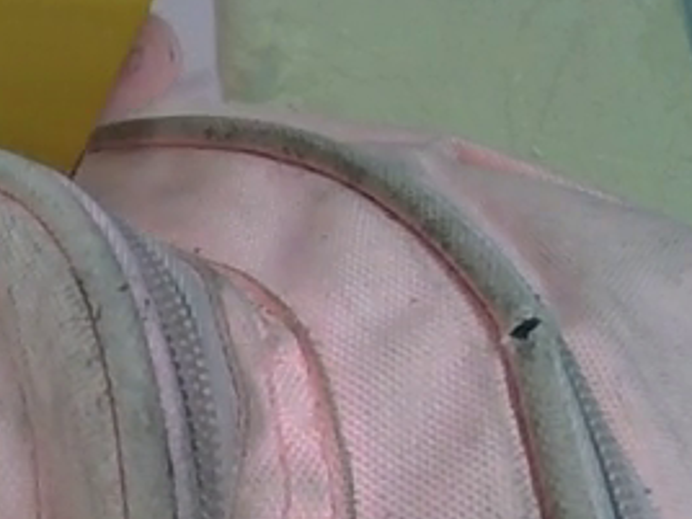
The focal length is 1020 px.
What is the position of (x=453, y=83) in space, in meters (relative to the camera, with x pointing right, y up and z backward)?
(0.030, 0.052, -0.318)

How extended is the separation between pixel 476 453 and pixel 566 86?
21.4 centimetres

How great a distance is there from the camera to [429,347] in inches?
4.85

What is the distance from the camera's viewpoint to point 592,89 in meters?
0.31

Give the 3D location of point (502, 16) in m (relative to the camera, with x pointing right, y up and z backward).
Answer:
(0.046, 0.073, -0.330)

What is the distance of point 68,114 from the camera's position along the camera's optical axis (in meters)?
0.12

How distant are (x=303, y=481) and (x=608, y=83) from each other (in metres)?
0.23

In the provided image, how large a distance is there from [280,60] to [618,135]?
105mm

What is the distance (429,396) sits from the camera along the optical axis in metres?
0.12

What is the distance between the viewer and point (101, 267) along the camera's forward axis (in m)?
0.10

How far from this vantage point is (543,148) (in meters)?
0.30

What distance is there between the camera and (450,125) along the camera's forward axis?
0.31 m

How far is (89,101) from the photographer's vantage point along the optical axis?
12.1 cm

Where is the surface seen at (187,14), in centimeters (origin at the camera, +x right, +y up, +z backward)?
(-5.1, 7.8, -32.8)

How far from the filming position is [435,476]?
0.11m
